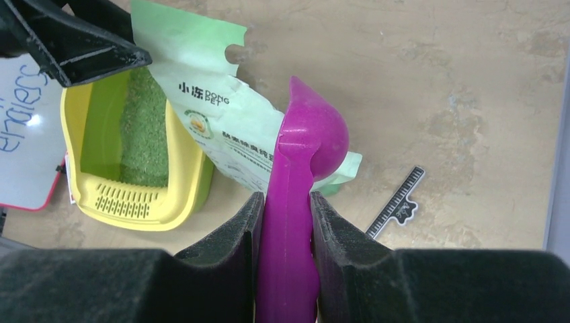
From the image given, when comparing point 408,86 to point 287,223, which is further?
point 408,86

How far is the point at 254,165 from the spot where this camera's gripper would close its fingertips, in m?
0.23

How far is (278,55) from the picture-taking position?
1.882 feet

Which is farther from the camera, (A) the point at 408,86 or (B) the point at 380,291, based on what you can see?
(A) the point at 408,86

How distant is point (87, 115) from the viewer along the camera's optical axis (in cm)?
57.2

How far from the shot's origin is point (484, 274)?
0.03m

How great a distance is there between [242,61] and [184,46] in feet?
0.96

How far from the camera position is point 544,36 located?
463 millimetres

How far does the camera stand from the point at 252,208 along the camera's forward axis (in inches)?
4.61

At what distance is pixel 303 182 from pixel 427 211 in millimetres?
409

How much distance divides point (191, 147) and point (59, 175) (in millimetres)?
406

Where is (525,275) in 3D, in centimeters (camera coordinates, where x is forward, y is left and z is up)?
(3.2, -2.6, -1.2)

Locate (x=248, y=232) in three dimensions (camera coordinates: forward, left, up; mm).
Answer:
(91, 13, -20)

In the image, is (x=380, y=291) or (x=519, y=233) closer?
(x=380, y=291)

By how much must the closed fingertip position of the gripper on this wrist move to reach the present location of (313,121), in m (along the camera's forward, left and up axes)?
(0.023, -0.015, 0.042)

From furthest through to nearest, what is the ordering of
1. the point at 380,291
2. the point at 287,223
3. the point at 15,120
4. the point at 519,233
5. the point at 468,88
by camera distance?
the point at 15,120 > the point at 468,88 > the point at 519,233 > the point at 287,223 > the point at 380,291

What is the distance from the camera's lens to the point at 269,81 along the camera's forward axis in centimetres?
57.3

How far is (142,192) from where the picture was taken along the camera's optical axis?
1.697 ft

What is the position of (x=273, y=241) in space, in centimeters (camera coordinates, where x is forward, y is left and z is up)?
(11.9, 0.7, -3.0)

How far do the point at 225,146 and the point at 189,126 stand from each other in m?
0.06

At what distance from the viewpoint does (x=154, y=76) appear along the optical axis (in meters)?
0.35

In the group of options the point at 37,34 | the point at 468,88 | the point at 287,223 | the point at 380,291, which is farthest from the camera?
the point at 468,88

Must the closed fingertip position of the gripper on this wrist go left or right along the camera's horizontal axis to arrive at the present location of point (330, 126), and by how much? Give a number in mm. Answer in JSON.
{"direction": "right", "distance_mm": 26}

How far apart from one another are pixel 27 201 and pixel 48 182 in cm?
5.5

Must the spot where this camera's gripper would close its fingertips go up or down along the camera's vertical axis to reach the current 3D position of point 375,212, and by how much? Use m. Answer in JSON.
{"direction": "down", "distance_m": 0.064}

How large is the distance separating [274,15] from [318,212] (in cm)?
57.4

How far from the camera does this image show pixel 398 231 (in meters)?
0.49
